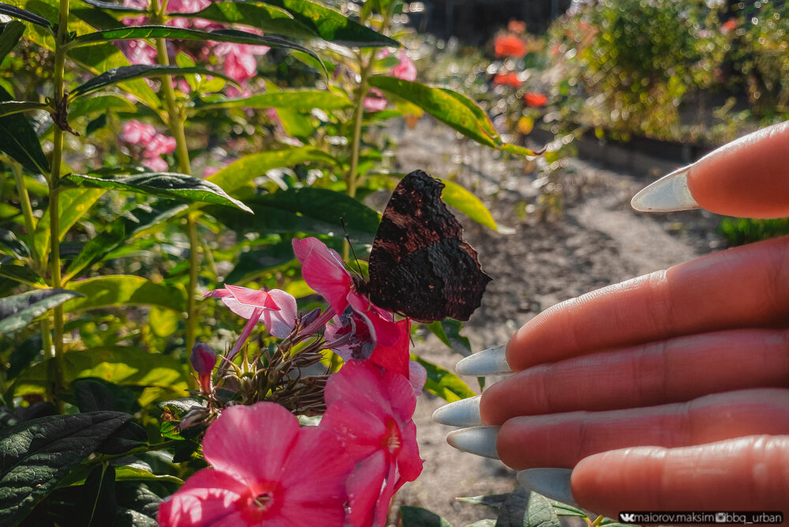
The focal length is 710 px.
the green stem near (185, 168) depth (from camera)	0.241 m
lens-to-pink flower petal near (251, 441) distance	0.131 m
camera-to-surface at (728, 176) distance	0.190 m
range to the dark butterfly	0.170 m
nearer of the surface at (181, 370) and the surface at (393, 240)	the surface at (393, 240)
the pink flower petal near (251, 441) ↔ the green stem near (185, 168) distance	0.135 m
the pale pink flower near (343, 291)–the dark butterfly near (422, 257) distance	0.023 m
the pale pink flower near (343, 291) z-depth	0.158 m
